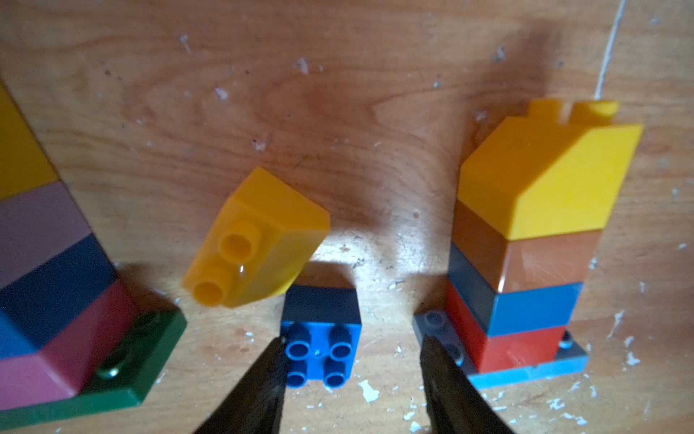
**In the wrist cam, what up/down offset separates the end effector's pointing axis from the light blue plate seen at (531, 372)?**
Down: 0.5 inches

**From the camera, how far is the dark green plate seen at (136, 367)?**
3.3 inches

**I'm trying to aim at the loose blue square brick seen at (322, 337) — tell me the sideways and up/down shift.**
Left: 0.4 inches; up: 0.1 inches

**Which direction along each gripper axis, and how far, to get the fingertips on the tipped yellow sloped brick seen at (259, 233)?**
Left: 0.9 inches; up: 2.1 inches; back: 0.3 inches

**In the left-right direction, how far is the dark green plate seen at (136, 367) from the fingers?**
Left: 2.9 inches

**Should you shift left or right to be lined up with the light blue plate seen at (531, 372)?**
Right

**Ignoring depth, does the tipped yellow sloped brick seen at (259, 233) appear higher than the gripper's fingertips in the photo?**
Yes

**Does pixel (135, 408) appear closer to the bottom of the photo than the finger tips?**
Yes

